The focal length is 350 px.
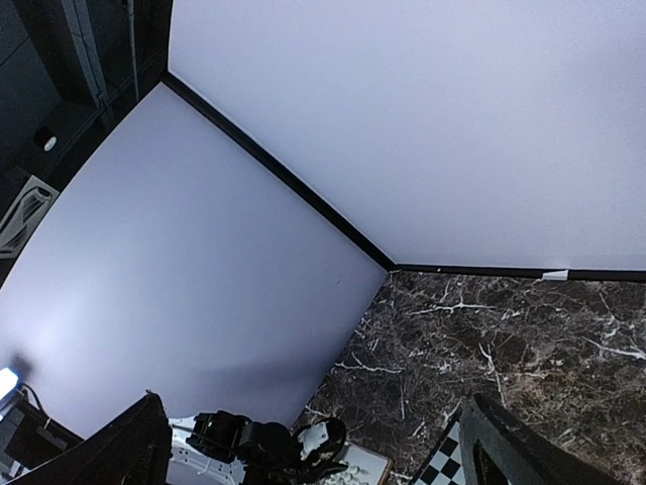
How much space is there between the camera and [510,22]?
30.7 centimetres

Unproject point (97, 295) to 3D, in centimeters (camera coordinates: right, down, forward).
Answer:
(-58.0, 14.0, 79.7)

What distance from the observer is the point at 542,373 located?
1.600 feet

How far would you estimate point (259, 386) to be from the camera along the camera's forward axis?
978 millimetres

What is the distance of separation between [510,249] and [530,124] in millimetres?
346

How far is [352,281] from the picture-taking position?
1123 millimetres

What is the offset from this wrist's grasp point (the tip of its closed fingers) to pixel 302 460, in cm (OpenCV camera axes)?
(-2.0, 32.8, 43.2)

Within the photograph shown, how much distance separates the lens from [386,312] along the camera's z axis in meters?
0.989

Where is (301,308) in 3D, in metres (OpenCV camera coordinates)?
(-0.038, 0.200, 1.046)

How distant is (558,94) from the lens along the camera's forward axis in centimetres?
33.9

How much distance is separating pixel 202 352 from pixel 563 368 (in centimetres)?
87.5

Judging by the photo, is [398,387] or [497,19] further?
[398,387]

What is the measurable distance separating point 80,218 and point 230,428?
0.673 m

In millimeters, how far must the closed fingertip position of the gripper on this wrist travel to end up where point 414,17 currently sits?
477

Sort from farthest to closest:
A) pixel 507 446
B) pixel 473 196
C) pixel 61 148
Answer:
pixel 61 148
pixel 473 196
pixel 507 446

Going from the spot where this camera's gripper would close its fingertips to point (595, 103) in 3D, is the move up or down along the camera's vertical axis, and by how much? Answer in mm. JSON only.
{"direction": "up", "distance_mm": 227}

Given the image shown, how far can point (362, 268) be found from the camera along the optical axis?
3.746 ft

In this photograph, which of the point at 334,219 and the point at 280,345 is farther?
the point at 334,219

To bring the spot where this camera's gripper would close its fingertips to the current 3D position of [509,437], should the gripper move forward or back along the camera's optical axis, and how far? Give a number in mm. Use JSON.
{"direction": "back", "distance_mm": 27}

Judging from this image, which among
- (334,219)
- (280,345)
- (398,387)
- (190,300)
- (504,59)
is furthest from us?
(334,219)

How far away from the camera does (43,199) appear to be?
280.0cm

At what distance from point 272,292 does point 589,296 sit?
32.20 inches

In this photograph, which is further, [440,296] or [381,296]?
[381,296]

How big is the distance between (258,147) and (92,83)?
119.64 inches

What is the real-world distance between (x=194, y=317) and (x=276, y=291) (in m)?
0.253

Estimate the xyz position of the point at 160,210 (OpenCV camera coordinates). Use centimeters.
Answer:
(-41.7, -8.9, 88.1)

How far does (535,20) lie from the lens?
282 millimetres
